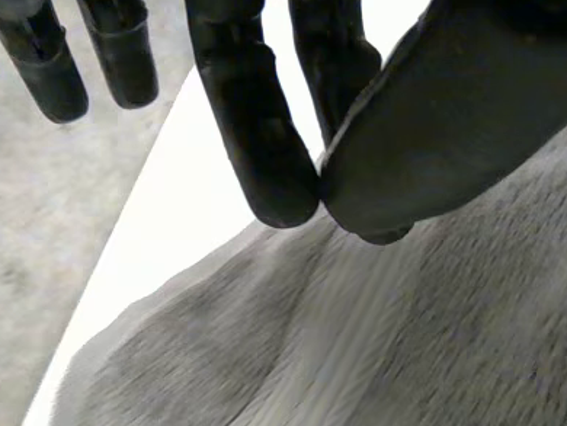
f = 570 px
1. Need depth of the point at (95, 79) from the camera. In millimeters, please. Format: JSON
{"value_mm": 766}
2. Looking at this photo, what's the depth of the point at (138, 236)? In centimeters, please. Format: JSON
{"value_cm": 61.1}
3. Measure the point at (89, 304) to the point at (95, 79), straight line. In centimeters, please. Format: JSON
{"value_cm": 31.7}
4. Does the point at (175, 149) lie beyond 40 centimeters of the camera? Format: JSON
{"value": true}
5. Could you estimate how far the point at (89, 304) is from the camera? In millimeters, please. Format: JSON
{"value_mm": 602}
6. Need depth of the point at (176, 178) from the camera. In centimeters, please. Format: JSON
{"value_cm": 62.9}
